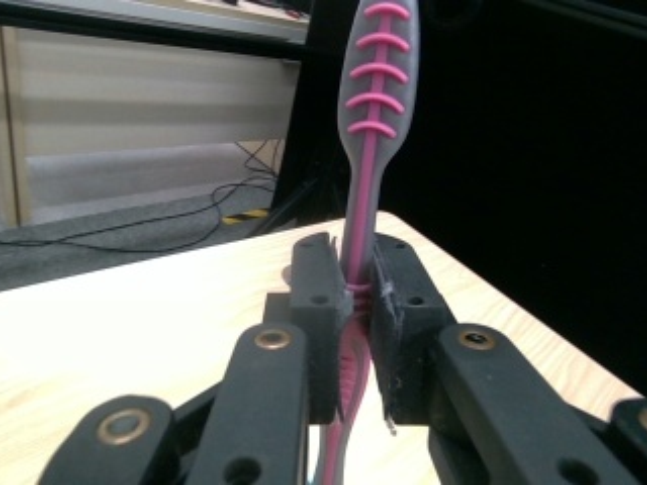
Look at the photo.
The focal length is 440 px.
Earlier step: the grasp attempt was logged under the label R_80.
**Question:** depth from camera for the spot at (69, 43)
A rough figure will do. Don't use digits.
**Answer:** One hundred seventeen centimetres.

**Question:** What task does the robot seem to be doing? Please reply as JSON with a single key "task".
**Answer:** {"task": "holding up a toothbrush above a table"}

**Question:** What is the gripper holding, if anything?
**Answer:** A pink and grey toothbrush

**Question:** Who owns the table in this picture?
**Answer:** Can't tell from the photo

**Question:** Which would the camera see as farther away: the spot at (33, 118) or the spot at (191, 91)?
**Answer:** The spot at (191, 91).

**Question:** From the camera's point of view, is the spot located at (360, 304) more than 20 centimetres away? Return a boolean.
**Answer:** False

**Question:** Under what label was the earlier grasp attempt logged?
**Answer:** The grasp attempt was logged under the label R_80.

